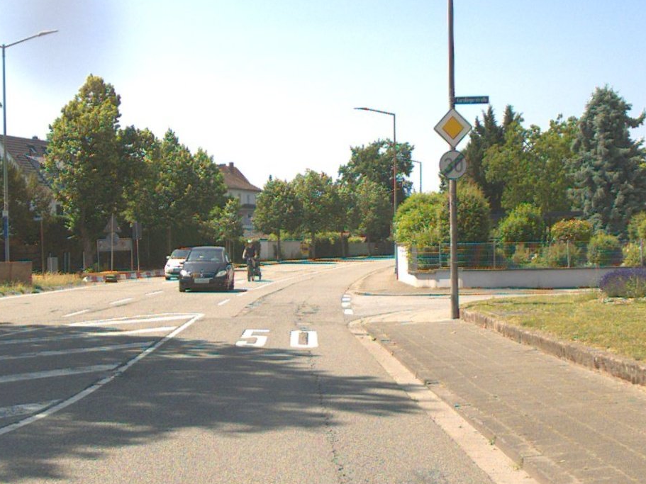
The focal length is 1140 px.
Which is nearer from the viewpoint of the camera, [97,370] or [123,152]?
[97,370]

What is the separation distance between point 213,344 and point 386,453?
11.1 m

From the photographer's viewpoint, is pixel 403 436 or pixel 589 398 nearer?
pixel 403 436

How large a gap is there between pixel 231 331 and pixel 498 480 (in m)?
15.2

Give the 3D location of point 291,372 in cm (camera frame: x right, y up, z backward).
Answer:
(-41, -164, -1510)

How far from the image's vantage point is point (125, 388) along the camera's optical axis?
12970 millimetres

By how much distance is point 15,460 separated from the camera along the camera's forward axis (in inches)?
332

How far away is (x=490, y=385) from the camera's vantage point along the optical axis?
13033 millimetres

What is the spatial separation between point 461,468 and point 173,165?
70.7m

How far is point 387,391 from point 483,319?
8.34 m

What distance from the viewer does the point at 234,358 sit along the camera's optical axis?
56.0 ft

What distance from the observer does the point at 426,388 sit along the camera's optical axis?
13.7 meters

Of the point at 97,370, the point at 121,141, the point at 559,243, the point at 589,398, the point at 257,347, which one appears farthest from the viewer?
the point at 121,141

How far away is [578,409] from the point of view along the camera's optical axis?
10.6 m

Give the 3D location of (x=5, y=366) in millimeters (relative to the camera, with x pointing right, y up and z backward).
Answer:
(-4323, -1613, -15371)

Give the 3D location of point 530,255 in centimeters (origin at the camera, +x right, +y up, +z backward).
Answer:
(734, -45, -4115)

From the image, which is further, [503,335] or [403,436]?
[503,335]

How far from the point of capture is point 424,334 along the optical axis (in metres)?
20.8

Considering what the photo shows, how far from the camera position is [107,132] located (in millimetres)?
64682

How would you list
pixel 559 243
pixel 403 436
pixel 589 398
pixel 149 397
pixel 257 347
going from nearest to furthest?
1. pixel 403 436
2. pixel 589 398
3. pixel 149 397
4. pixel 257 347
5. pixel 559 243

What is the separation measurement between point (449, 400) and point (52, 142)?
58.2m

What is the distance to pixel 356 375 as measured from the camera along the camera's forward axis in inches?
587

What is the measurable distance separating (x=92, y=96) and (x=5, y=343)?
167ft
